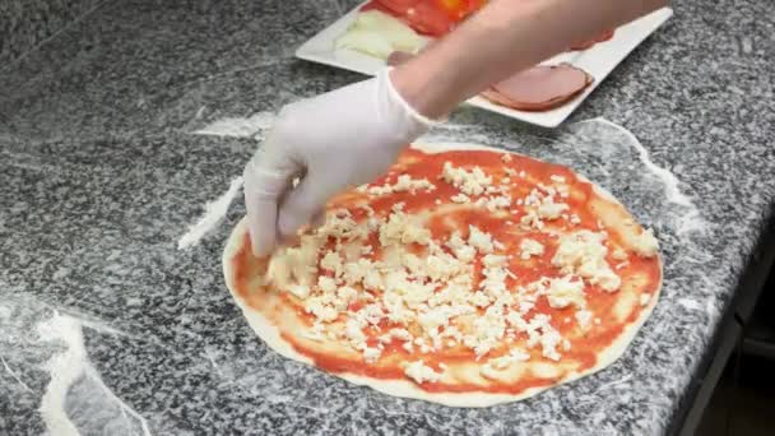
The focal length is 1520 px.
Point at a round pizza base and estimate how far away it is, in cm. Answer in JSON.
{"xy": [407, 384], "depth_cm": 109.3}
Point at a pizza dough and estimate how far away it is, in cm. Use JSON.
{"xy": [468, 355], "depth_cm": 111.2}
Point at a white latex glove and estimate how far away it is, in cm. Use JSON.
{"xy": [324, 154], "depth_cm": 115.3}
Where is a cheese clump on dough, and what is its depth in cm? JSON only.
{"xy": [586, 259], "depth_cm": 118.1}
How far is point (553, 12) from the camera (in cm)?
116.2
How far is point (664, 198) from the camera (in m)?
1.258
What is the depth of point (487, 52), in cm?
115.2
